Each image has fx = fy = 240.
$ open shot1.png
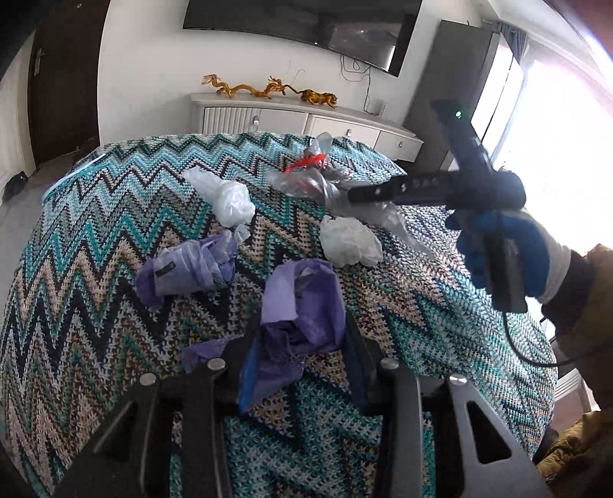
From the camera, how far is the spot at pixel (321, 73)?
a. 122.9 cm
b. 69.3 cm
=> a
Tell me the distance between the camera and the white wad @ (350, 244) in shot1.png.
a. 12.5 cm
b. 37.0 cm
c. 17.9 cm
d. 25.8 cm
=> c
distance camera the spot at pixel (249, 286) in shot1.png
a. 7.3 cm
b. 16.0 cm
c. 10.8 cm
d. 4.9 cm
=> b
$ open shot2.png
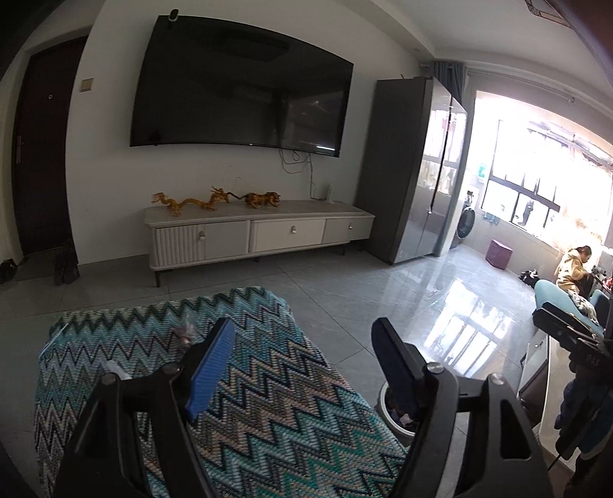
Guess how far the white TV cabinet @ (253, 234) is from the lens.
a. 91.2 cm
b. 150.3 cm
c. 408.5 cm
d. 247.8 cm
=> b
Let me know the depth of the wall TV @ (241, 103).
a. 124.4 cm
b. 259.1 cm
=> a
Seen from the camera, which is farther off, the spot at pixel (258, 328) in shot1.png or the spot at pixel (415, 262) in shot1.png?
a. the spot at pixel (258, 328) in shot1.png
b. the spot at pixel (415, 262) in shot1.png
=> b
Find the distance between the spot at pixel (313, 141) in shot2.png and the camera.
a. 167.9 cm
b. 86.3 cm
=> a
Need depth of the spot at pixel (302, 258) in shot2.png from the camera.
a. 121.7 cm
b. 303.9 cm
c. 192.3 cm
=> c
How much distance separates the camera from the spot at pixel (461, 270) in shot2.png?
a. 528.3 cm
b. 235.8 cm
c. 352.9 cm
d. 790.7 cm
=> b
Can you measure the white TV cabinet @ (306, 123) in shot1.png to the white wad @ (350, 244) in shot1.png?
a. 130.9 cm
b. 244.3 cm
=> a
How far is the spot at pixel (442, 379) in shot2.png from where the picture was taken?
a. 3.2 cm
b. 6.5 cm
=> b
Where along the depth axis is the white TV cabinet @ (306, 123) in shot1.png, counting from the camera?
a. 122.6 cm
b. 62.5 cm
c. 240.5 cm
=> a
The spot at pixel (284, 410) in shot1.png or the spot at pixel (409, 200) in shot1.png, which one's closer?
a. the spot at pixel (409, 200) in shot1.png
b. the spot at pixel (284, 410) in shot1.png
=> b
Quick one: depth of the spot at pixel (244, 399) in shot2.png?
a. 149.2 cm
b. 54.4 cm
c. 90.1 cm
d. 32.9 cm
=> d
